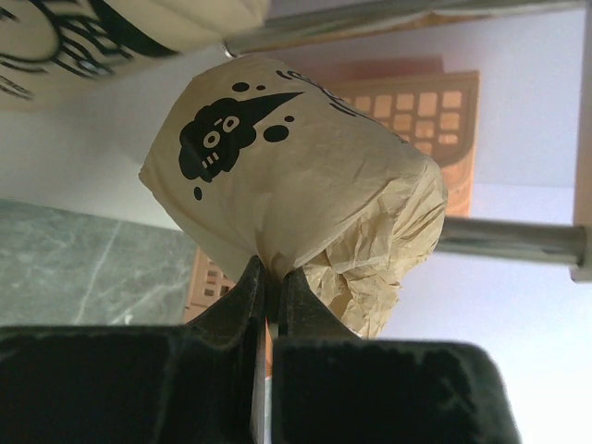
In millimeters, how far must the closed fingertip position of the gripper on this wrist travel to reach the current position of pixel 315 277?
9

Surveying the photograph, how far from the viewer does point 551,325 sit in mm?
525

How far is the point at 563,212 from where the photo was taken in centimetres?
54.7

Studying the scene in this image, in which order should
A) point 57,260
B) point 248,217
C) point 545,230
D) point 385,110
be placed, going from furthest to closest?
point 385,110
point 57,260
point 545,230
point 248,217

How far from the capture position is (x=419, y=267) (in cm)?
61.7

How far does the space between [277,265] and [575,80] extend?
363mm

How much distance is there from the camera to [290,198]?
0.130 meters

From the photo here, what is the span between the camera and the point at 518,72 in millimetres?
333

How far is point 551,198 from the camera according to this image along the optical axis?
558 mm

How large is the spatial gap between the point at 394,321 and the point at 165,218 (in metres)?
0.464

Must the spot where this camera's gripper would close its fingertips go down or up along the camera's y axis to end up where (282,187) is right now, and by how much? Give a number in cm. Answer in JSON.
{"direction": "up", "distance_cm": 3.2}

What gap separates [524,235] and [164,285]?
12.49 inches

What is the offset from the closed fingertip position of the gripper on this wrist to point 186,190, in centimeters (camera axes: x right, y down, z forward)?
(-4.8, -3.4, 0.8)

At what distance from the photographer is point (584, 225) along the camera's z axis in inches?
7.73

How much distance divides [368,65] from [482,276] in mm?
394

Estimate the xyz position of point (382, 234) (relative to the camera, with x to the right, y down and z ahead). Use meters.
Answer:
(0.035, 0.004, 0.145)

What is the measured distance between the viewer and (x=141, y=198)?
25.6 centimetres

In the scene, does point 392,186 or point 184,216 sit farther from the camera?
point 184,216

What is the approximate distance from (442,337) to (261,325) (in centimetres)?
57.8

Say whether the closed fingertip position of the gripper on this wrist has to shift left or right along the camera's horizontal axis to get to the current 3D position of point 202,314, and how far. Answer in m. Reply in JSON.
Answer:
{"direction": "left", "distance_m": 0.024}

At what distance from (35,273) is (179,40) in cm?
21.7

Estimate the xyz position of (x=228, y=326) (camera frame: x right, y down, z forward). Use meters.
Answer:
(-0.015, 0.023, 0.081)

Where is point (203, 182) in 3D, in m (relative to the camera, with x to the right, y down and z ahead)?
(-0.038, -0.017, 0.151)

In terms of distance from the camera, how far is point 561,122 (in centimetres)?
39.6

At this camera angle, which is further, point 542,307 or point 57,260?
point 542,307

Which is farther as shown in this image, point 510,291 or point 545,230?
point 510,291

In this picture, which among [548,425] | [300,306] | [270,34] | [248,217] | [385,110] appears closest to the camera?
[300,306]
